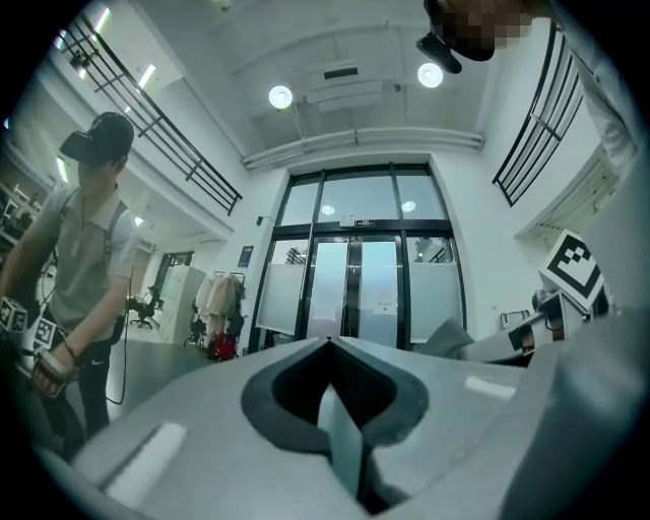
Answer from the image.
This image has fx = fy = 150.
Q1. need distance the surface at (234, 163) to the surface at (413, 296)
A1. 4.94 m

Q2. Estimate the camera's range to the surface at (224, 181).
A2. 2.93 m

Q3. What distance separates the surface at (344, 208) from the surface at (230, 269)?
A3. 2.55 m

Q4. In this picture, how far from the camera is the surface at (354, 288)?
A4. 2.29 m

Q5. Which one's nearer, the surface at (234, 163) or the surface at (230, 269)?
A5. the surface at (230, 269)

Q6. I need the actual distance from the surface at (354, 288) to the surface at (224, 181), not the on-screen one.
A6. 3.65 m

